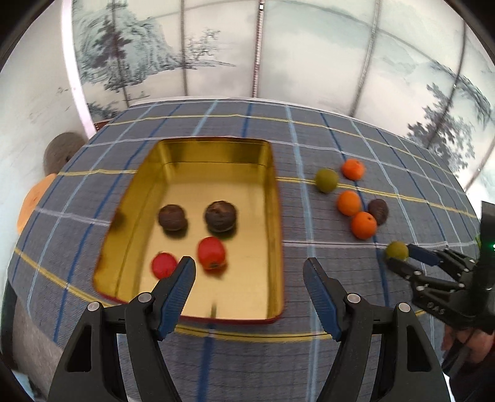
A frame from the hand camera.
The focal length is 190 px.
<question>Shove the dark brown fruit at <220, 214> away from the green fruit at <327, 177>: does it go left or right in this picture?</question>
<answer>left</answer>
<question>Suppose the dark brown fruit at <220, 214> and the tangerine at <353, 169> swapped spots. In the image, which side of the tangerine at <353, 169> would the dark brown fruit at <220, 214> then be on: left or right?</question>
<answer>right</answer>
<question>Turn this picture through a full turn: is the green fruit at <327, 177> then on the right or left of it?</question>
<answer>right</answer>
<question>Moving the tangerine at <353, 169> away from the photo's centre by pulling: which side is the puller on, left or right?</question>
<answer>right</answer>
